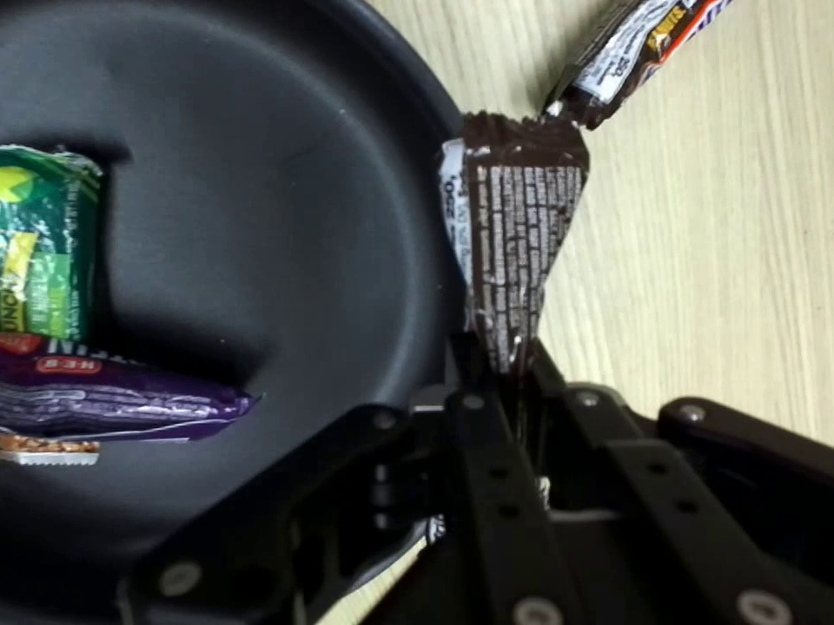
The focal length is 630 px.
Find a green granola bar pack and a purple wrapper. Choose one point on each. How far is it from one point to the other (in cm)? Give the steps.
Green granola bar pack: pixel (36, 187), depth ≈ 23.0 cm
Purple wrapper: pixel (23, 384), depth ≈ 23.4 cm
Difference across the image ≈ 7.2 cm
Depth difference = 23.4 - 23.0 = 0.4 cm
Straight-line distance = √(difference across the image² + depth difference²) = √(7.2² + 0.4²) = 7.2 cm
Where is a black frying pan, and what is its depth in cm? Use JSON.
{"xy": [263, 114], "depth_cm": 25.1}
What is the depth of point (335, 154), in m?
0.26
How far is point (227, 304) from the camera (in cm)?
27.8
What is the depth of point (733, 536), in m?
0.08
